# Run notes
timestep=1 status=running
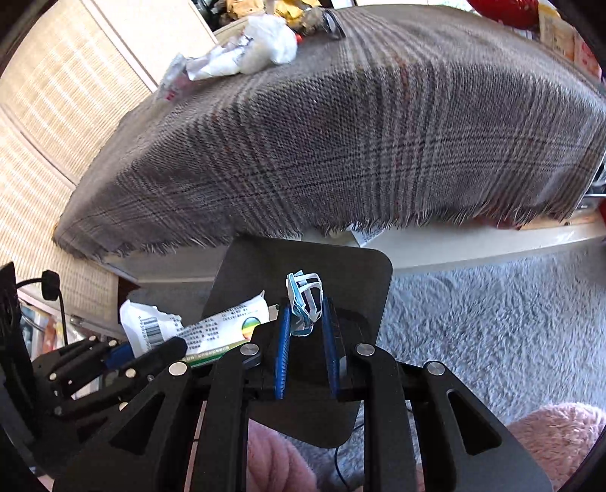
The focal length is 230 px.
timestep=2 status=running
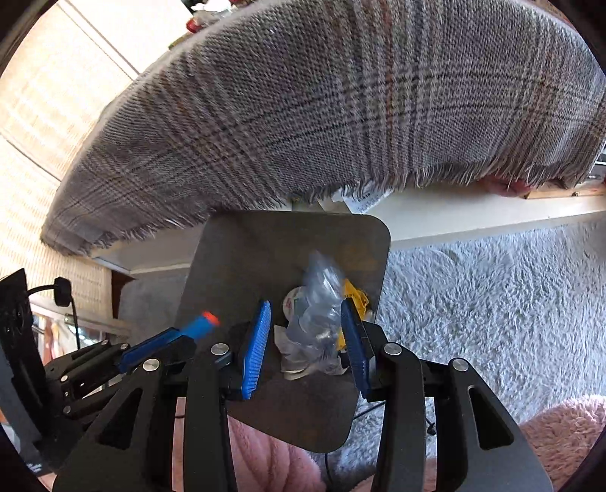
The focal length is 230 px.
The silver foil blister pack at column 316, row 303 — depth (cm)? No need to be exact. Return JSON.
{"estimate_cm": 14}
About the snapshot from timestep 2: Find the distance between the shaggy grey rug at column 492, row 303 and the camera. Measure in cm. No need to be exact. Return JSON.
{"estimate_cm": 29}
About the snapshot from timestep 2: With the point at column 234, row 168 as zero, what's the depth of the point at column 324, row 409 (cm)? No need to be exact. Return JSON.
{"estimate_cm": -3}
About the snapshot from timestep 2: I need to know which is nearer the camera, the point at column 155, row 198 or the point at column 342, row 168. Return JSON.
{"estimate": "point at column 342, row 168"}
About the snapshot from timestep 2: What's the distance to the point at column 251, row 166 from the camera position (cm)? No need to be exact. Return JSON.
{"estimate_cm": 17}
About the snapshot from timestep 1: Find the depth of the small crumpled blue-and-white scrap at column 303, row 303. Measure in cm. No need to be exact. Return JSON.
{"estimate_cm": 13}
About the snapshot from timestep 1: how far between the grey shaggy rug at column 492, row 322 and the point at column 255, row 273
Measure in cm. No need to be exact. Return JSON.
{"estimate_cm": 43}
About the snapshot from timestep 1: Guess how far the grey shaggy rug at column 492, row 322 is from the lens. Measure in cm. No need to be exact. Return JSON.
{"estimate_cm": 31}
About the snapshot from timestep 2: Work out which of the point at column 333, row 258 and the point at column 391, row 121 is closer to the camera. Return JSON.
{"estimate": "point at column 391, row 121"}
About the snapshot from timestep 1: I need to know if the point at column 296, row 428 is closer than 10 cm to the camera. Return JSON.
{"estimate": false}
